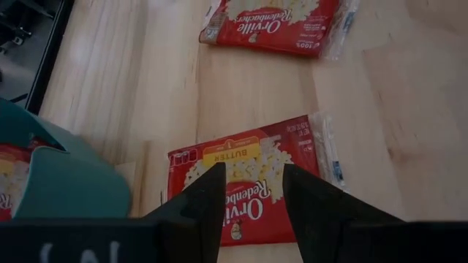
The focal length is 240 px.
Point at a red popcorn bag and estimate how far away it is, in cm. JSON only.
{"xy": [296, 26], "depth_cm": 24.5}
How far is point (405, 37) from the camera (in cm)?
20.7
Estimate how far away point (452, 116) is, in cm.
17.3
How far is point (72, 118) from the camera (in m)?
0.393
